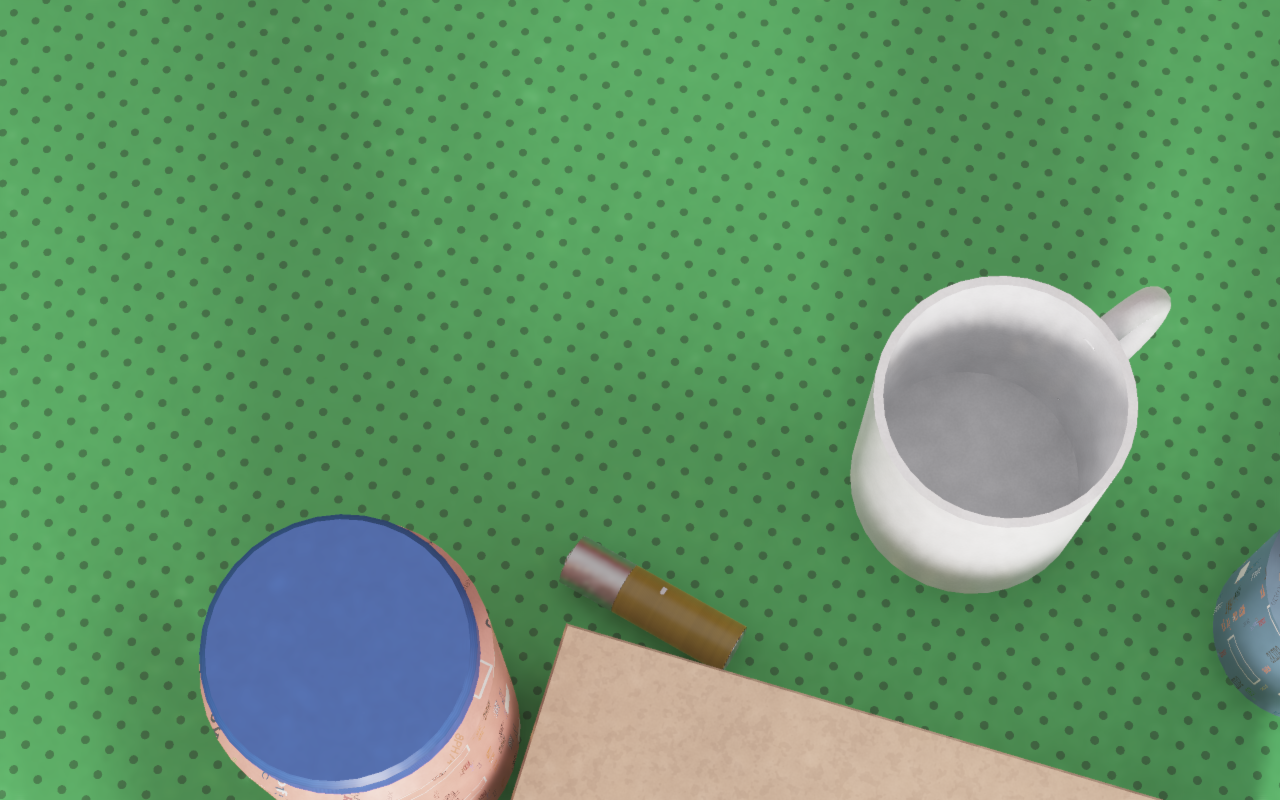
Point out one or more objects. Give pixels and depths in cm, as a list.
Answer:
- jar [357, 668]: 64.0 cm

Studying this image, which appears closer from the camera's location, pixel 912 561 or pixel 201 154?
pixel 912 561

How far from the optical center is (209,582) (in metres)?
0.803

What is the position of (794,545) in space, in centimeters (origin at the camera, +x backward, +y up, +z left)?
(-80.4, -5.1, -5.4)

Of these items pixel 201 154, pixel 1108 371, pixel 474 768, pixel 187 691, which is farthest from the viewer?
pixel 201 154

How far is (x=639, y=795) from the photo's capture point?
2.336ft

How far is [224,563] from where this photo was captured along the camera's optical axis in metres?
0.805

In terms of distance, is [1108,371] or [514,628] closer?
[1108,371]

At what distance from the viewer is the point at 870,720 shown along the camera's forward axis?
0.718 m

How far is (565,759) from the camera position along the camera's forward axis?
2.348 feet

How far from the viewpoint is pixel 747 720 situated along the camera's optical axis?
2.358ft

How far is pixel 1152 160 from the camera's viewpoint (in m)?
0.846

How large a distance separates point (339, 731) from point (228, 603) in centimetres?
4.9

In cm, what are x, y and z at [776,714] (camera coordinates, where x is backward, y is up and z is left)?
(-71.9, -9.9, -4.3)

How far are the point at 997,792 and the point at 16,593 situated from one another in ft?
1.137

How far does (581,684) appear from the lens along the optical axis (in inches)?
28.45

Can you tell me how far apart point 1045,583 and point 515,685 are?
0.618 ft

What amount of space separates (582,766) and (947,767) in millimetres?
114
